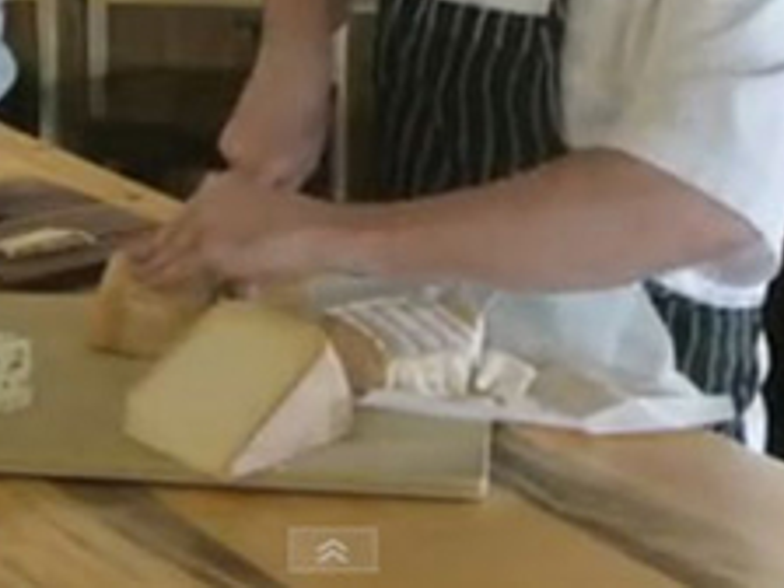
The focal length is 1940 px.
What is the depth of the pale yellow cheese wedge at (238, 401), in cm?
124.6
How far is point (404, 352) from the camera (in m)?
1.336
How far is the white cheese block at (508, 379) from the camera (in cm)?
135.2
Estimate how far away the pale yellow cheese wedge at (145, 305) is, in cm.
138.8
